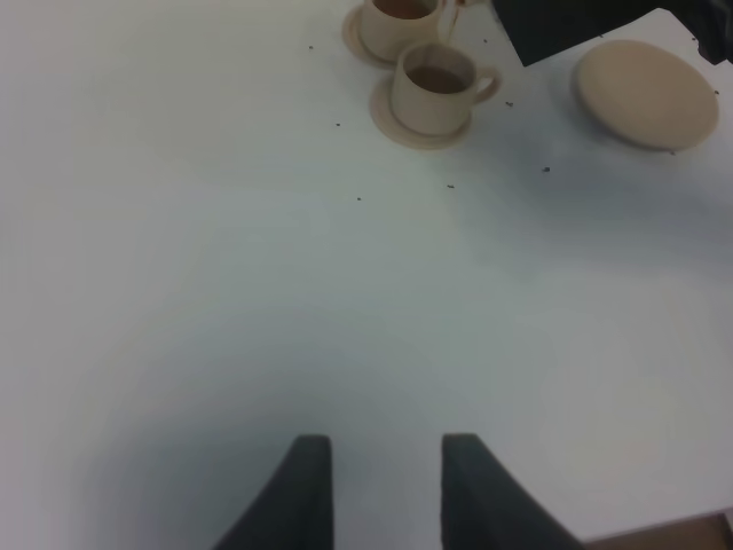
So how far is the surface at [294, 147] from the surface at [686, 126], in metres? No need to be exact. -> About 0.27 meters
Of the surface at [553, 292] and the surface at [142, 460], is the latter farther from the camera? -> No
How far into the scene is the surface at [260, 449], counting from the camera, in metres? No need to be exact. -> About 0.34 meters
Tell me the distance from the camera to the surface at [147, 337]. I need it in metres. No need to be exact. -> About 0.36 meters
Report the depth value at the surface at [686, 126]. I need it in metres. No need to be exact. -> About 0.49 meters
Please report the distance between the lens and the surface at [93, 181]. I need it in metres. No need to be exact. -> About 0.41 meters
